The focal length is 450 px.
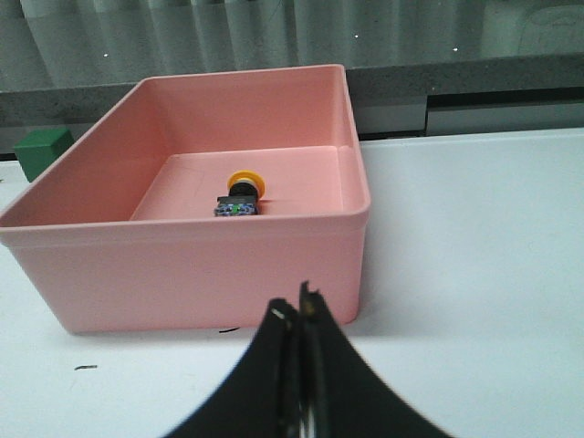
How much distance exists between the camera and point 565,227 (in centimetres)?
39.8

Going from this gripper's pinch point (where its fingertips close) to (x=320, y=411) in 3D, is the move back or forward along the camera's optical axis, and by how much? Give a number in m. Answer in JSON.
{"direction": "back", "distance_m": 0.049}

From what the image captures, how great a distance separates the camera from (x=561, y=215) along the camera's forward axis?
0.414m

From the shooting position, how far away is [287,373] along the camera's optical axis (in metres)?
0.083

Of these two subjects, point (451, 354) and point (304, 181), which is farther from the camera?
point (304, 181)

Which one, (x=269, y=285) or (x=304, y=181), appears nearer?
(x=269, y=285)

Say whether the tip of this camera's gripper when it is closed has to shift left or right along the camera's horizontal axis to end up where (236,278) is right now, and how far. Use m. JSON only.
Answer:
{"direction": "left", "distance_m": 0.037}

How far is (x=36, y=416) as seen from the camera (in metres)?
0.284

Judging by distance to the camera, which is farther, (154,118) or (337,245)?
(154,118)

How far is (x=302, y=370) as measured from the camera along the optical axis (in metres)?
0.098

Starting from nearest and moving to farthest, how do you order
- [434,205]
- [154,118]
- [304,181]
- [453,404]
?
[453,404] → [434,205] → [304,181] → [154,118]

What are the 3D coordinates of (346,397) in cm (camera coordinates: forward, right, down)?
(7.1, 0.9, 2.9)

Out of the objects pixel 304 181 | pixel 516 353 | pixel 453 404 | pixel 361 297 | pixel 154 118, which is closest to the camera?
pixel 453 404

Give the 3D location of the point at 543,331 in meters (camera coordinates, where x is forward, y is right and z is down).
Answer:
(0.306, 0.172, 0.083)

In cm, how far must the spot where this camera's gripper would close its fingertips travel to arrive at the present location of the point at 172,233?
17.5

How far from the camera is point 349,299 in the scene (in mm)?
307

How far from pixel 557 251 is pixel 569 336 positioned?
0.311 ft

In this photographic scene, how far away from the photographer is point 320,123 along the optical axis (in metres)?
0.554

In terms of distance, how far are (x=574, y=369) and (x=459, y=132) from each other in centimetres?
36.7

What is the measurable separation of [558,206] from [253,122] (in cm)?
34.2

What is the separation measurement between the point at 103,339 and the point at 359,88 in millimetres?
396

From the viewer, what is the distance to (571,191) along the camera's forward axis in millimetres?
446

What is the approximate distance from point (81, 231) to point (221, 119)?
1.018 feet

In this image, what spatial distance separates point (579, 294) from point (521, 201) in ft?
0.417

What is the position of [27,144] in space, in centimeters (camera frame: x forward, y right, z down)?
(53.3, -30.7, -7.5)

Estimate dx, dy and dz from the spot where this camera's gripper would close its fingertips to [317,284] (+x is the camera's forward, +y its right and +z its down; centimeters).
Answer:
(18.0, 1.6, 1.8)

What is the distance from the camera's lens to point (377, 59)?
1.835ft
